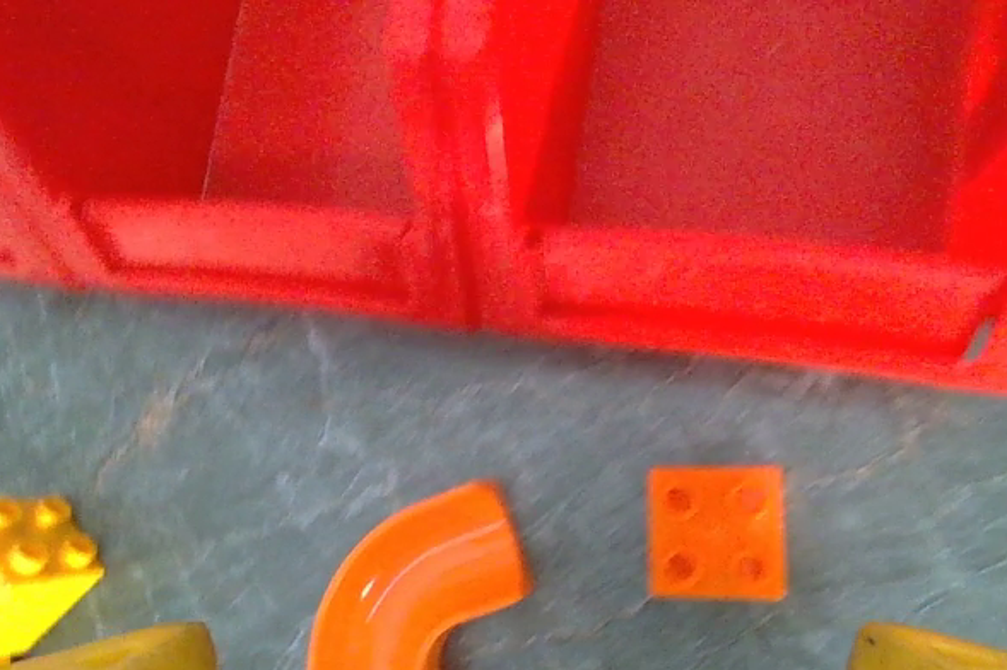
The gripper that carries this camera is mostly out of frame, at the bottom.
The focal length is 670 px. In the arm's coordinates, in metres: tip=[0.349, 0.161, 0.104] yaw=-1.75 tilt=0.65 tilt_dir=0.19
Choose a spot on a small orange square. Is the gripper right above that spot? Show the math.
Small orange square: pixel (715, 532)
Spot straight below the gripper: (618, 583)
Gap right in the picture ~ 0.025 m
Gap up in the picture ~ 0.014 m
Picture right, in the arm's axes = (cos(yaw), sin(yaw)) = (cos(-1.75), sin(-1.75)) = (-0.178, -0.984)
Picture up, in the arm's axes = (-sin(yaw), cos(yaw)) = (0.984, -0.178)
Move = gap right * picture right + gap up * picture up = 0.025 * (-0.178, -0.984) + 0.014 * (0.984, -0.178) = (0.009, -0.027) m
Target = tip + move = (0.349, 0.161) + (0.009, -0.027) = (0.358, 0.134) m
Distance to move = sqrt(0.009**2 + (-0.027)**2) = 0.028 m
Lined up (within 0.02 m)? 0.028 >= 0.02, so no
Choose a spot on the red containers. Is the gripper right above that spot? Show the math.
Red containers: pixel (489, 257)
Spot straight below the gripper: (618, 583)
Gap right in the picture ~ -0.018 m
Gap up in the picture ~ 0.073 m
Picture right, in the arm's axes = (cos(yaw), sin(yaw)) = (cos(-1.75), sin(-1.75)) = (-0.178, -0.984)
Picture up, in the arm's axes = (-sin(yaw), cos(yaw)) = (0.984, -0.178)
Move = gap right * picture right + gap up * picture up = -0.018 * (-0.178, -0.984) + 0.073 * (0.984, -0.178) = (0.075, 0.005) m
Target = tip + move = (0.349, 0.161) + (0.075, 0.005) = (0.424, 0.166) m
Distance to move = sqrt(0.075**2 + 0.005**2) = 0.075 m
Lined up (within 0.02 m)? 0.075 >= 0.02, so no
